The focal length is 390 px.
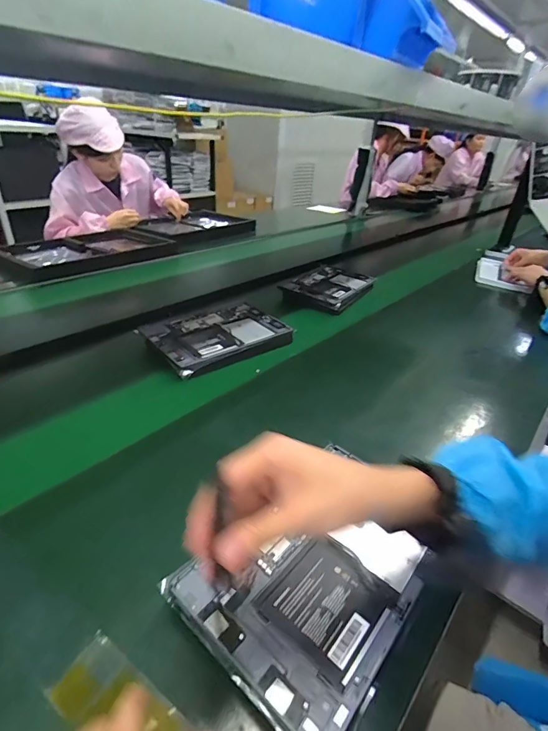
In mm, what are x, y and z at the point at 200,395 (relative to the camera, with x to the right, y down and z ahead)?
(-122, 49, 645)

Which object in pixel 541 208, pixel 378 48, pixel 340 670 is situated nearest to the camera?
pixel 340 670

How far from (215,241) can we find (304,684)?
54.28 inches

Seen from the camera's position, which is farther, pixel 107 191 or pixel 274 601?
pixel 107 191

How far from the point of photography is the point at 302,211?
82.84 inches

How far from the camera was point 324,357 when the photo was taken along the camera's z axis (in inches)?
27.36

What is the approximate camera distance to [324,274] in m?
1.076

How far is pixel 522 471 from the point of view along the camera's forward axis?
0.316m

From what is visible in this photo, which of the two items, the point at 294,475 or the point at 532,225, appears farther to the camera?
the point at 532,225

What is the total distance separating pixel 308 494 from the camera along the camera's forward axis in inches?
9.94

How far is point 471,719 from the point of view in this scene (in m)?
0.446

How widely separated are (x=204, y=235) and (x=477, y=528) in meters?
1.353

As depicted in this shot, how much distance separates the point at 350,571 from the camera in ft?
1.189

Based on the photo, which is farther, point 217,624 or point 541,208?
point 541,208

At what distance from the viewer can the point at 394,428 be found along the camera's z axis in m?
0.613

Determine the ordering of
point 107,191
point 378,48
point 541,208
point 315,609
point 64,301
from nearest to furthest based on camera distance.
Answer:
1. point 315,609
2. point 378,48
3. point 64,301
4. point 541,208
5. point 107,191

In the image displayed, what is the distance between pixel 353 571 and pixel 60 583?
11.22 inches

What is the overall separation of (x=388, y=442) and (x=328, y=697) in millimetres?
356

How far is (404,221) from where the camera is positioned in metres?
2.175

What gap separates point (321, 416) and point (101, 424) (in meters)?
0.324

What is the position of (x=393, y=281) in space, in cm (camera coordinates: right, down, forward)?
(34.4, -24.0, 111.4)

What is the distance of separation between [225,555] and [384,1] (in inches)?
31.95

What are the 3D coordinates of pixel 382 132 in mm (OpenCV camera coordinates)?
(631, -1362, 2268)
